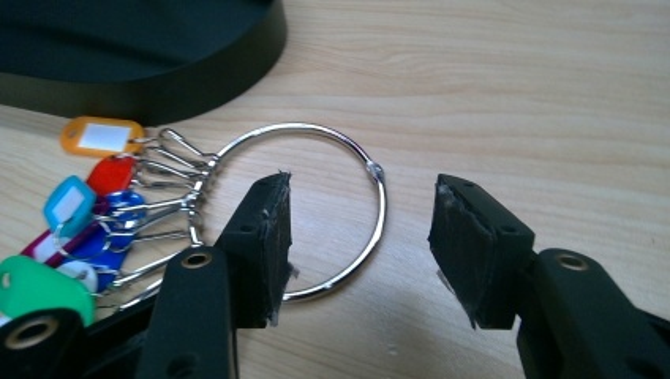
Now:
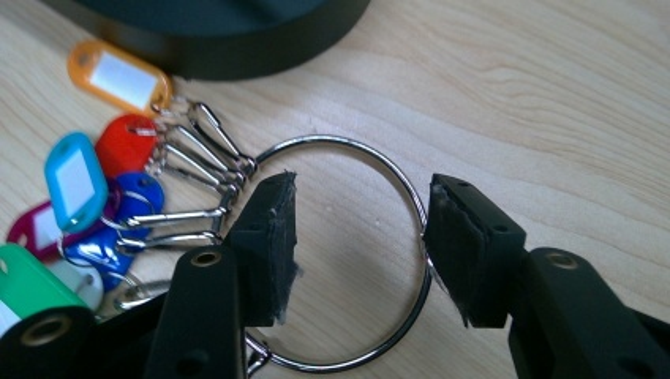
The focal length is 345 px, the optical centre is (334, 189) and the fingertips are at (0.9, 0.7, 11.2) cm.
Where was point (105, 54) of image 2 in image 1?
[89, 125]
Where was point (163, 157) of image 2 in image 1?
[142, 175]
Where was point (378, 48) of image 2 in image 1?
[299, 69]
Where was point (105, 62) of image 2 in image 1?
[89, 130]
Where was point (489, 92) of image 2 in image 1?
[391, 70]
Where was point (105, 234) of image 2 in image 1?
[94, 241]
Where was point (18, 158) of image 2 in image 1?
[20, 214]
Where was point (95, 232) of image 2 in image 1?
[87, 239]
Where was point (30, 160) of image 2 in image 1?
[31, 212]
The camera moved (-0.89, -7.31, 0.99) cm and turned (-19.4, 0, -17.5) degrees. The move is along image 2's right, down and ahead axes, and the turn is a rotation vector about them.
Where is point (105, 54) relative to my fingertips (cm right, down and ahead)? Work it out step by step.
Match in image 1: (89, 125)
Lens distortion: small
With the camera's turn undone = (89, 125) rotated by (19.4, 0, 17.5) degrees = (101, -97)
Parallax in y = -97 - 54 = -151 px
Pixels from centre = -97 - 189 = -286 px
Depth = (focal length × move down - pixels from centre × move ahead) / parallax = (345 × (-7.31) - (-286) × 0.99) / (-151) = (-2521.95 - (-283.14)) / (-151) = -2238.81 / (-151) = 14.8 cm
Right of the camera ≈ -10.0 cm
Down from the camera ≈ -5.9 cm
From the fingertips = (right, down, depth) - fingertips = (-10.0, -5.9, 14.8) - (0.9, 0.7, 11.2) = (-10.9, -6.6, 3.6) cm
Would the fingertips close on that exact spot? no
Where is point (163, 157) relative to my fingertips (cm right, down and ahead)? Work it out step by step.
Match in image 1: (142, 175)
Lens distortion: small
With the camera's turn undone = (142, 175) rotated by (19.4, 0, 17.5) degrees = (155, -13)
Parallax in y = -13 - 157 = -170 px
Pixels from centre = -13 - 189 = -202 px
Depth = (focal length × move down - pixels from centre × move ahead) / parallax = (345 × (-7.31) - (-202) × 0.99) / (-170) = (-2521.95 - (-199.98)) / (-170) = -2321.97 / (-170) = 13.7 cm
Right of the camera = (x - centre x) × depth / focal length = (163 - 334) × 13.7 / 345 = -6.8 cm
Down from the camera = (y - centre y) × depth / focal length = (157 - 189) × 13.7 / 345 = -1.3 cm
From the fingertips = (right, down, depth) - fingertips = (-6.8, -1.3, 13.7) - (0.9, 0.7, 11.2) = (-7.7, -2.0, 2.5) cm
Would the fingertips close on that exact spot? no
